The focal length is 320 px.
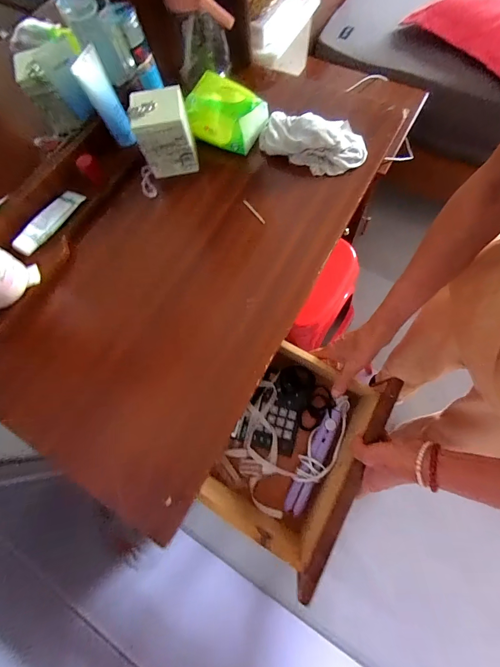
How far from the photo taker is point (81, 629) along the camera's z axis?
1.934 ft

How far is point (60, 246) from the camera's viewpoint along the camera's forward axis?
533 mm

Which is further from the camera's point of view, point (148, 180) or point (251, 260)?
point (148, 180)

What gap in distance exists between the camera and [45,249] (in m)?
0.524

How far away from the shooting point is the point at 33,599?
591 mm

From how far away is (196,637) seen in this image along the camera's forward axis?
0.750 m

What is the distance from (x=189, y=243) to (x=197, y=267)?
0.172 ft

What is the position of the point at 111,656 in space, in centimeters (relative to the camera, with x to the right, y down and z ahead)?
(-21.8, 50.5, 57.9)

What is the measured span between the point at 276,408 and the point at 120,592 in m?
0.502

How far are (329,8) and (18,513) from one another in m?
1.738

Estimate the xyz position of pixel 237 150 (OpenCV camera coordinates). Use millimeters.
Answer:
(-23, -350, 570)

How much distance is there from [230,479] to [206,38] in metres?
0.808

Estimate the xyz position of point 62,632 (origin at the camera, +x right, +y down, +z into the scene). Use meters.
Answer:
(-0.291, 0.458, 0.570)

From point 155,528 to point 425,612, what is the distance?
1228 mm

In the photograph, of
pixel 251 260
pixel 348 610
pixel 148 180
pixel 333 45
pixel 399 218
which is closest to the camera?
pixel 251 260

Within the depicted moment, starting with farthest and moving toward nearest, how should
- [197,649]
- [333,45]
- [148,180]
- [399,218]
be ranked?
[399,218] > [333,45] > [197,649] > [148,180]

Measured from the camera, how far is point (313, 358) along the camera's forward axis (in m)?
0.485

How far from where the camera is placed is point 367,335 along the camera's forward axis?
16.36 inches

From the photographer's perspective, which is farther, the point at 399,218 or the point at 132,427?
the point at 399,218

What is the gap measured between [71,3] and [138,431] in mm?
667

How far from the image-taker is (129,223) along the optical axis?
1.786 feet

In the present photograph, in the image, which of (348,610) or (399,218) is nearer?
(348,610)

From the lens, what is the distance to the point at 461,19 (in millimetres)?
793
